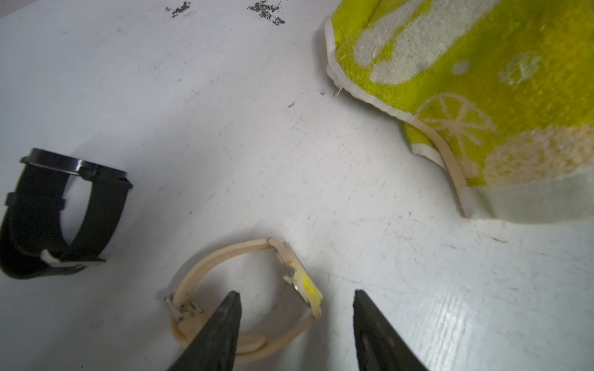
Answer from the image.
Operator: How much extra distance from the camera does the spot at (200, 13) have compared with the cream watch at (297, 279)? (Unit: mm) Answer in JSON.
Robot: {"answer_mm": 134}
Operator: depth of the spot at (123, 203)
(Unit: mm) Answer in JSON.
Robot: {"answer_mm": 124}
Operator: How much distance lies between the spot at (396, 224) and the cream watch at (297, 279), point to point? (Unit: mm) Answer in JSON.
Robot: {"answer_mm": 76}
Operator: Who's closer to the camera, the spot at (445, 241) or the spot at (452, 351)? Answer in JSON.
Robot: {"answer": "spot at (452, 351)"}
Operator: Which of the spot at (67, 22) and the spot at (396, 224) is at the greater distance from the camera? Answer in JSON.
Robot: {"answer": "spot at (67, 22)"}
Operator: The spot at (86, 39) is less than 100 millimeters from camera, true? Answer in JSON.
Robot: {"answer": false}
